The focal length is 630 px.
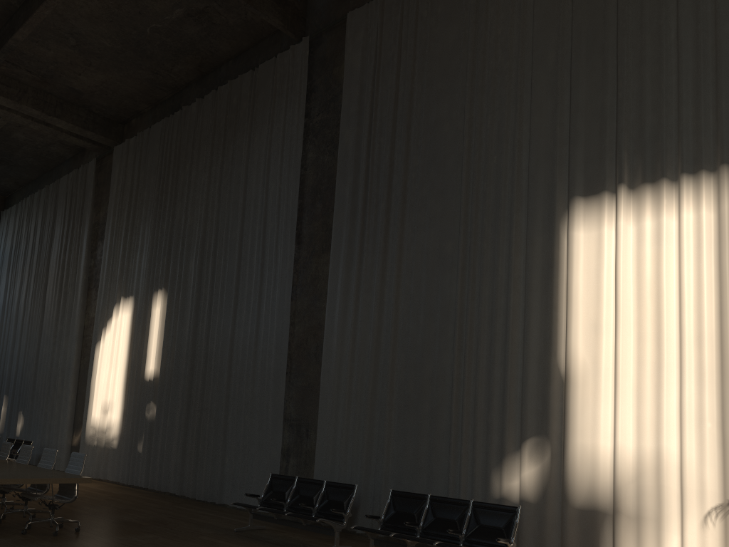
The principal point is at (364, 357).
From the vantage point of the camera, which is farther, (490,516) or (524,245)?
(524,245)

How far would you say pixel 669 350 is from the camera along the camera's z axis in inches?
258

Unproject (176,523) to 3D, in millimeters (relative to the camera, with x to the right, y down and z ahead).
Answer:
(-2835, 2492, 9454)

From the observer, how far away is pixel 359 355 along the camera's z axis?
9516 mm

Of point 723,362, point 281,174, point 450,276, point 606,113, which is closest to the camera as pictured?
point 723,362

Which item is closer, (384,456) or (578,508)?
(578,508)

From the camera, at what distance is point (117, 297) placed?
15.4m

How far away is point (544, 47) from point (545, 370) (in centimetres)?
419

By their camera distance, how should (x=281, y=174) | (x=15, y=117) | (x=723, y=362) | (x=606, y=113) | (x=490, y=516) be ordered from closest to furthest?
(x=723, y=362) < (x=490, y=516) < (x=606, y=113) < (x=281, y=174) < (x=15, y=117)

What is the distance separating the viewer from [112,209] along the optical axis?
639 inches

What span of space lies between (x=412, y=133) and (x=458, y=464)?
4.97 m

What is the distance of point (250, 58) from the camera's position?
13032mm

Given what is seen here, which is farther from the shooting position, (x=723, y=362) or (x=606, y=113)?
(x=606, y=113)

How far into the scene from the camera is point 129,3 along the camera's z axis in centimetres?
1192

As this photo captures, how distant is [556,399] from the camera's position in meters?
7.34

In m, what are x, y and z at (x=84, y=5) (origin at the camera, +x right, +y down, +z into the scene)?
(-5.39, -6.79, 12.04)

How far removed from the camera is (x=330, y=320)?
1010 cm

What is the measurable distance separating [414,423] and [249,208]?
587 cm

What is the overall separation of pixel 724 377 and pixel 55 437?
16033 mm

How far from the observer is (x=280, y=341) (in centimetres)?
1092

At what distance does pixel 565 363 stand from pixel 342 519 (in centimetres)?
343

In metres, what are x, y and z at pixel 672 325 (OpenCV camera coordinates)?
(3.25, -0.34, 6.60)

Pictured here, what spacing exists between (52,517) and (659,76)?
9.09 m
